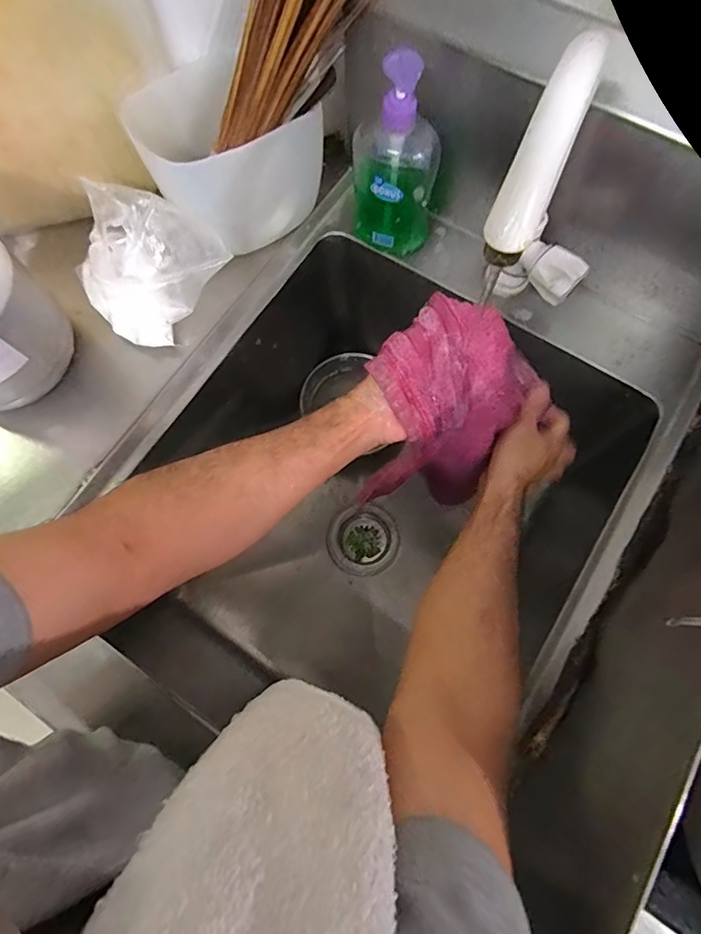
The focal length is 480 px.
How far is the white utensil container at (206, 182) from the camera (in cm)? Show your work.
Edges: (120, 117), (323, 117)
True size ≈ 21.8 cm
Size in pixels = 323 - 120 = 203 px
Depth = focal length × true size / size in pixels = 480 × 21.8 / 203 = 51.5 cm
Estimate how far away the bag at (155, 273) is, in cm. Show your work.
Edges: (83, 180), (219, 270)
True size ≈ 17.7 cm
Size in pixels = √((219 - 83)² + (270 - 180)²) = 163 px
Depth = focal length × true size / size in pixels = 480 × 17.7 / 163 = 52.1 cm
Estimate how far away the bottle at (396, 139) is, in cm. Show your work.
Edges: (396, 48), (395, 257)
True size ≈ 21.2 cm
Size in pixels = √((396 - 395)² + (257 - 48)²) = 209 px
Depth = focal length × true size / size in pixels = 480 × 21.2 / 209 = 48.7 cm
